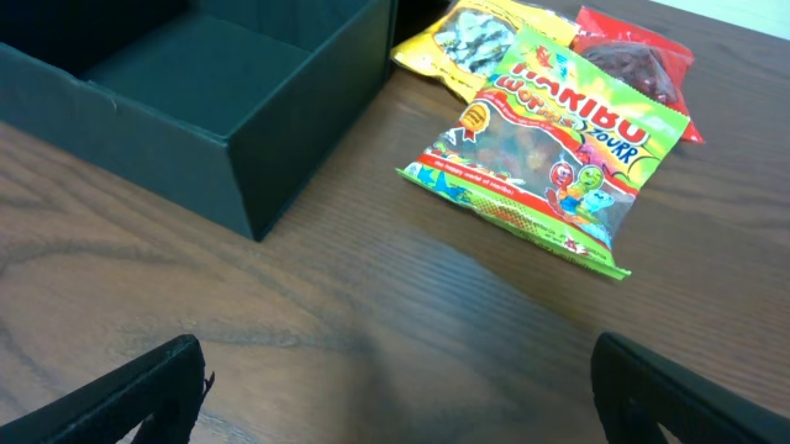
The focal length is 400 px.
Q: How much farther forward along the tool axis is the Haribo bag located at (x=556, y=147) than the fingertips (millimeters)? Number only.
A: 192
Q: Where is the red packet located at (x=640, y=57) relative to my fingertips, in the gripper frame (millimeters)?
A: 207 to the right, 58 up, 290 forward
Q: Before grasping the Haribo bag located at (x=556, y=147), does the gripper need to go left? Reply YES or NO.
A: NO
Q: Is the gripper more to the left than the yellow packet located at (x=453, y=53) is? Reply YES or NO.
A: YES
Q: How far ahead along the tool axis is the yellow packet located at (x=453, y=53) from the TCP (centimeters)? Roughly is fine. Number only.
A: 28
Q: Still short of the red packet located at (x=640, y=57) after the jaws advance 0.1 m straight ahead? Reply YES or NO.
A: YES
